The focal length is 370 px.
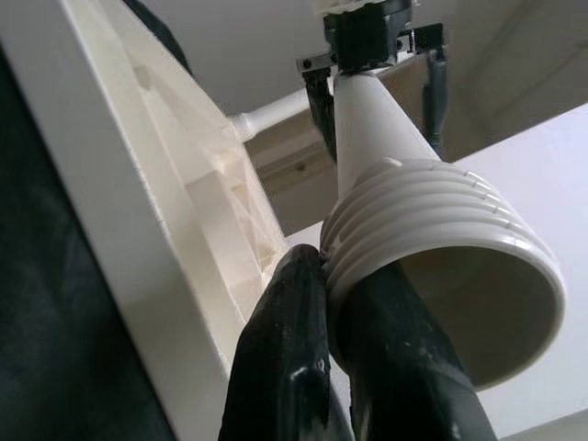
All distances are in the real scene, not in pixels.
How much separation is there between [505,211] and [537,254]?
0.033 feet

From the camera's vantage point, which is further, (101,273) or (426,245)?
(101,273)

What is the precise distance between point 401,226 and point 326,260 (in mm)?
18

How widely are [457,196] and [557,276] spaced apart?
0.073 feet

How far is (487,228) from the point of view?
6.6cm

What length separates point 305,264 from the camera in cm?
7.5

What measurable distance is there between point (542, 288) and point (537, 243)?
10 mm

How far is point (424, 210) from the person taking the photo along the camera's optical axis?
0.231ft

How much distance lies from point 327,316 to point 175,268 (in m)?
0.097

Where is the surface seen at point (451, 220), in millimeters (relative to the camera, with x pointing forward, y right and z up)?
(67, 29, -1)

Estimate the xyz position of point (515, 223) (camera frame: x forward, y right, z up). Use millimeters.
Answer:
(70, 42, -2)

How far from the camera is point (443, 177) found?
78mm

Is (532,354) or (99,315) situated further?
(99,315)

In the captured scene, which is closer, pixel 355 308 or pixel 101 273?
pixel 355 308

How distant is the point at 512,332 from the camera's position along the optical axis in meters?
0.080

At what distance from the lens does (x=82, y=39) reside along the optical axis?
0.152 metres

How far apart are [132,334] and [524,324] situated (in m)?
0.138

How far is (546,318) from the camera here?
0.238 feet

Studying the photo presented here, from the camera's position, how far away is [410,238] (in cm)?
6.7

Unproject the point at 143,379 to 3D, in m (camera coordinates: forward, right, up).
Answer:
(0.149, -0.060, -0.067)

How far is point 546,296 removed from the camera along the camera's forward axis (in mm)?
71
